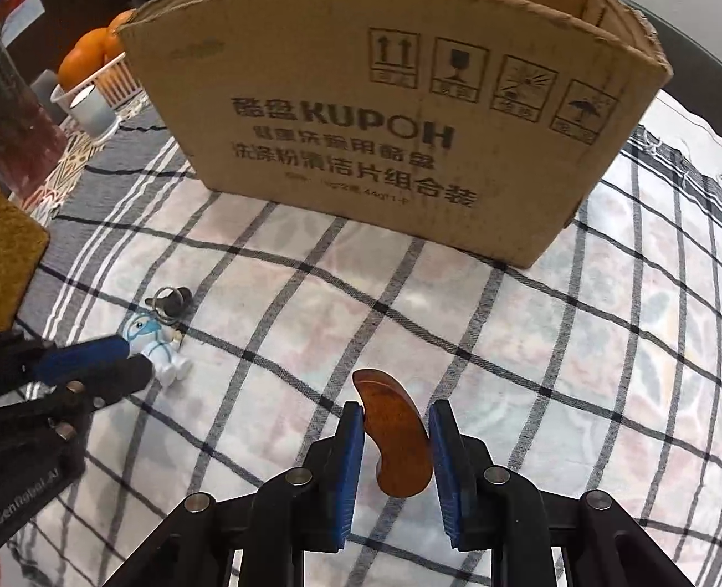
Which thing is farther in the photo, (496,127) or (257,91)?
(257,91)

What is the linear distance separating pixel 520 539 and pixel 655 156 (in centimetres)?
37.3

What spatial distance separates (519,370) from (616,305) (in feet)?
0.286

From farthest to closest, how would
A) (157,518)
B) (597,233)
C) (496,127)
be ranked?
(597,233) > (157,518) > (496,127)

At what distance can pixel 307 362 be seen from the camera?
0.587 ft

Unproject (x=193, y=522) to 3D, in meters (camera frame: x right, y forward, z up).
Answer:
(-0.041, 0.059, -0.051)

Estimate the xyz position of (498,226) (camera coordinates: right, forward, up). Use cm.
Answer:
(6.8, 15.8, 3.4)

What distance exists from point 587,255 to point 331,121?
7.01 inches

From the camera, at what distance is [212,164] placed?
0.641ft

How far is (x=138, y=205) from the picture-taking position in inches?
9.44

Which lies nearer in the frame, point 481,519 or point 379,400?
point 481,519

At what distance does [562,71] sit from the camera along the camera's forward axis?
0.072 m

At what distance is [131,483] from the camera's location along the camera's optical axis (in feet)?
0.515

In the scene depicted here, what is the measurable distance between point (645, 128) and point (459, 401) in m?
0.361

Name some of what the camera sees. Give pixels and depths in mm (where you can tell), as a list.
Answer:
- open cardboard box (406, 125): 121 mm
- dark red jar (7, 130)
- chair (694, 63)

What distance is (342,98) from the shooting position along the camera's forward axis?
0.388 feet

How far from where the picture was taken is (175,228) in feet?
0.735

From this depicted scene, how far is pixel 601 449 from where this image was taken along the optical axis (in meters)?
0.143
